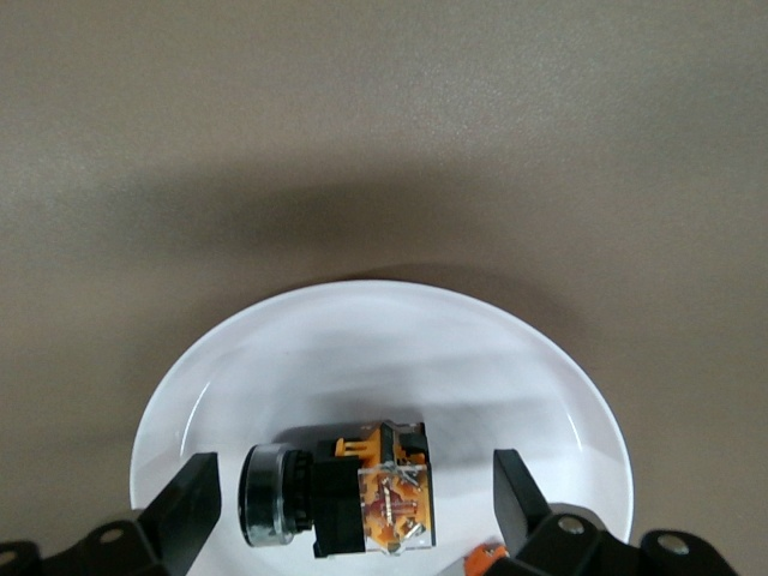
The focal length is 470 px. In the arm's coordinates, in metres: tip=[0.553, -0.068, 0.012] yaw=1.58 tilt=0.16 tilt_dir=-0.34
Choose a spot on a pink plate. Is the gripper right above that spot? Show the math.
Pink plate: at (360, 347)
Where the gripper would land: (356, 456)
Error right in the picture ≈ 0.000 m
Error up in the picture ≈ 0.034 m
Picture right, in the arm's axes = (cos(yaw), sin(yaw)) = (cos(1.58), sin(1.58)) = (-0.009, 1.000)
Picture up, in the arm's axes = (-sin(yaw), cos(yaw)) = (-1.000, -0.009)
Move = error right * picture right + error up * picture up = 0.000 * (-0.009, 1.000) + 0.034 * (-1.000, -0.009) = (-0.034, 0.000) m
Goal = tip + move = (0.553, -0.068) + (-0.034, 0.000) = (0.519, -0.068) m
Length of the move = sqrt((-0.034)^2 + 0.000^2) = 0.034 m
Lined up (within 0.02 m)? 0.034 >= 0.02, so no
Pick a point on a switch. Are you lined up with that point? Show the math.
Switch: at (342, 498)
Where the gripper would land: (356, 456)
Error right in the picture ≈ -0.005 m
Error up in the picture ≈ -0.011 m
Picture right, in the arm's axes = (cos(yaw), sin(yaw)) = (cos(1.58), sin(1.58)) = (-0.009, 1.000)
Picture up, in the arm's axes = (-sin(yaw), cos(yaw)) = (-1.000, -0.009)
Move = error right * picture right + error up * picture up = -0.005 * (-0.009, 1.000) + (-0.011) * (-1.000, -0.009) = (0.011, -0.005) m
Goal = tip + move = (0.553, -0.068) + (0.011, -0.005) = (0.564, -0.073) m
Length of the move = sqrt(0.011^2 + (-0.005)^2) = 0.012 m
Lined up (within 0.02 m)? 0.012 < 0.02, so yes
